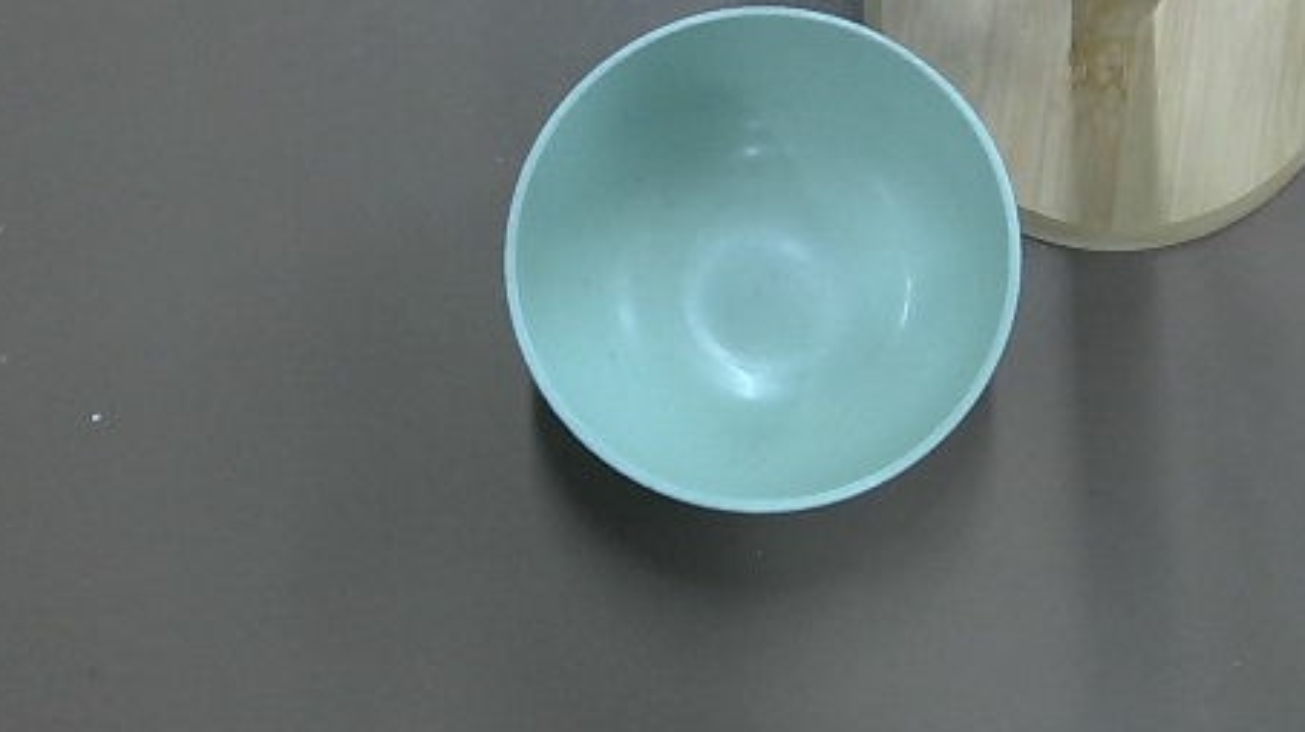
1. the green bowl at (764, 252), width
13.3 cm
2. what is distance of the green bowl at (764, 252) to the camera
39.6 cm
